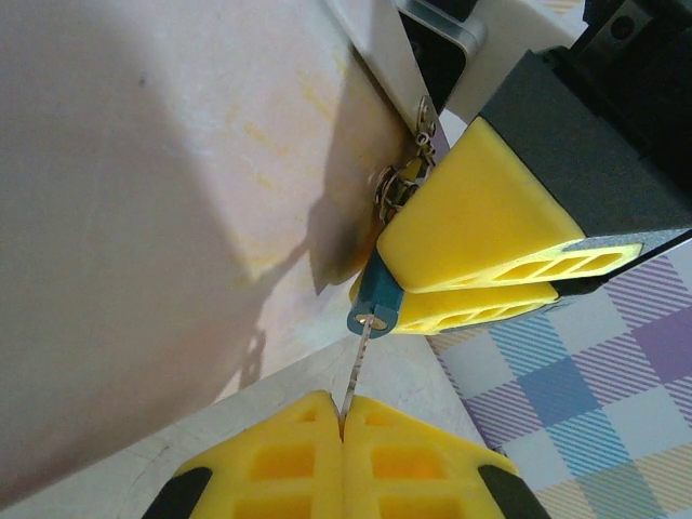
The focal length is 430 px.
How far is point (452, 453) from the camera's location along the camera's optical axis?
6.7cm

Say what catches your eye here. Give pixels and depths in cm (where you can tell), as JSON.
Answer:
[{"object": "tiny blue-bodied padlock", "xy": [375, 304], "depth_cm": 10.2}, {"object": "thin dull-metal key", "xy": [356, 363]}]

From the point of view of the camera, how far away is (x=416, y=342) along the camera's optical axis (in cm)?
59.1

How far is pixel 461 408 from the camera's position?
607mm

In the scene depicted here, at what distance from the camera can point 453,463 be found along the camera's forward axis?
6.4cm

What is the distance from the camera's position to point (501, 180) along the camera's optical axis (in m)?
0.09

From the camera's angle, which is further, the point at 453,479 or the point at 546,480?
the point at 546,480

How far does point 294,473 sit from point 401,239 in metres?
0.06

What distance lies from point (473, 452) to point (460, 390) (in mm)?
683

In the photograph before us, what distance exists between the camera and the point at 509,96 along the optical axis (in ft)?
0.34

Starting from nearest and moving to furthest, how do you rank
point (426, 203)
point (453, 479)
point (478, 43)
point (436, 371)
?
point (453, 479) → point (426, 203) → point (478, 43) → point (436, 371)

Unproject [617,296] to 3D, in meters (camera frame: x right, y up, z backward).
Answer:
(0.402, -0.052, -0.608)

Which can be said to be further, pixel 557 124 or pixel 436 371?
pixel 436 371

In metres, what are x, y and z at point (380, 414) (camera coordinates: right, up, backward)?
(0.008, -0.030, -0.081)

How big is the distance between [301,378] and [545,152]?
262mm

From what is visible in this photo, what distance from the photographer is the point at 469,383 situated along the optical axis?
694 millimetres

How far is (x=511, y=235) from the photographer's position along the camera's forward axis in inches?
3.54

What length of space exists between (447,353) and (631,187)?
24.95 inches
